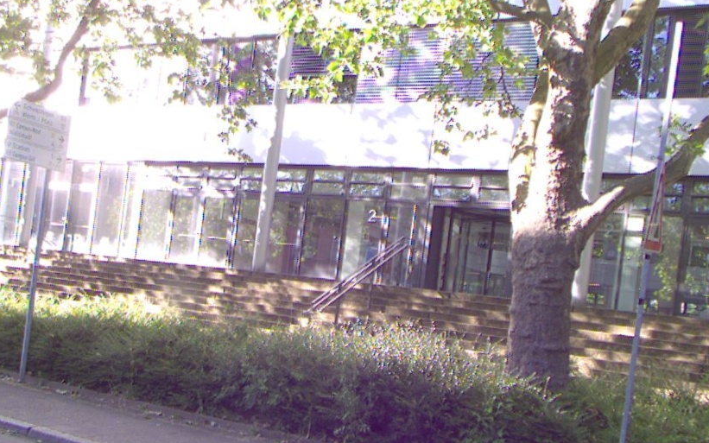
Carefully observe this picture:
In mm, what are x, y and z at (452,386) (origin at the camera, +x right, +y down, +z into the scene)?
(982, 1596, 8543)

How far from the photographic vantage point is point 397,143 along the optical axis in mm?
23462

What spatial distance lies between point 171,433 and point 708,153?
6.17 m

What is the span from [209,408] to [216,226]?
21.2 metres

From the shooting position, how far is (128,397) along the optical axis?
1024 centimetres

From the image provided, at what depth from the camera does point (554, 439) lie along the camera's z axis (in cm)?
800

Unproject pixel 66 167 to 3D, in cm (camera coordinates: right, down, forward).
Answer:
(-389, -71, 1129)

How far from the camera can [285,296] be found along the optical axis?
60.7 ft

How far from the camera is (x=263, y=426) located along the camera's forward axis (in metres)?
9.36

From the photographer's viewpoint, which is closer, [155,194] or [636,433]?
[636,433]

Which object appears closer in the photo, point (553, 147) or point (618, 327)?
point (553, 147)

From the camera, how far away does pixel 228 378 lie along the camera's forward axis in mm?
9688

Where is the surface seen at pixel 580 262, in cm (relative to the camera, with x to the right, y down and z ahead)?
(227, 41, 888)

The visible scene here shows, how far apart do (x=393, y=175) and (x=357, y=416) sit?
15.4 meters

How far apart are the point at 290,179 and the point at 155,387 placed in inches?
830

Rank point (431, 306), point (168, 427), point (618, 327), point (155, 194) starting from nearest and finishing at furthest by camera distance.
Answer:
1. point (168, 427)
2. point (618, 327)
3. point (431, 306)
4. point (155, 194)

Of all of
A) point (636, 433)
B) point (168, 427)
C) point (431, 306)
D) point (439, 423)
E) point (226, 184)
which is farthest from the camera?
point (226, 184)

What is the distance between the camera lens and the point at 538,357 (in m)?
8.72

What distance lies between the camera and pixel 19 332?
1162cm

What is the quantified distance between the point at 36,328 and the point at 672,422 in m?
8.27

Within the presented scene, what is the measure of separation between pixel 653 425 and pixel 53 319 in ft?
25.9

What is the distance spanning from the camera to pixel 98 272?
21081 mm

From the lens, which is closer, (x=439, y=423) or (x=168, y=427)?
(x=439, y=423)
